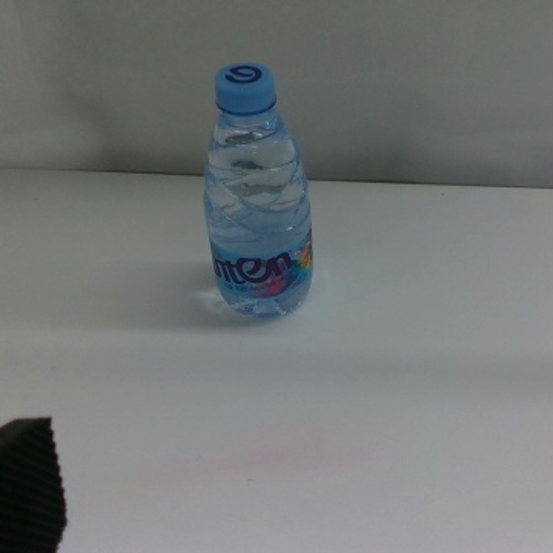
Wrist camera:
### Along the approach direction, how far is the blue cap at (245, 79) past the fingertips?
0.276 m more.

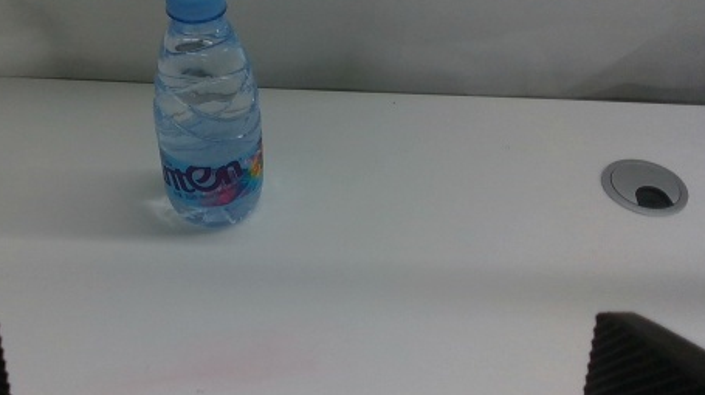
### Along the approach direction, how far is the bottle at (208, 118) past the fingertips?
0.293 m more.

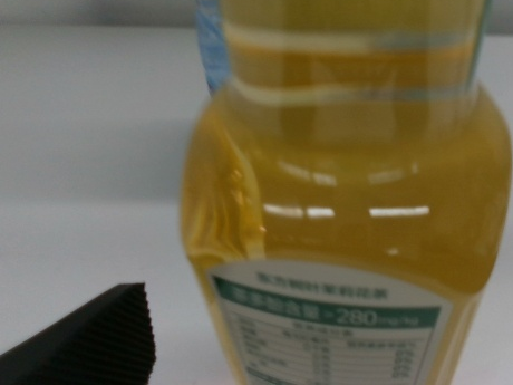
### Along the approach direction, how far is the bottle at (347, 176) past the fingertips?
0.155 m more.

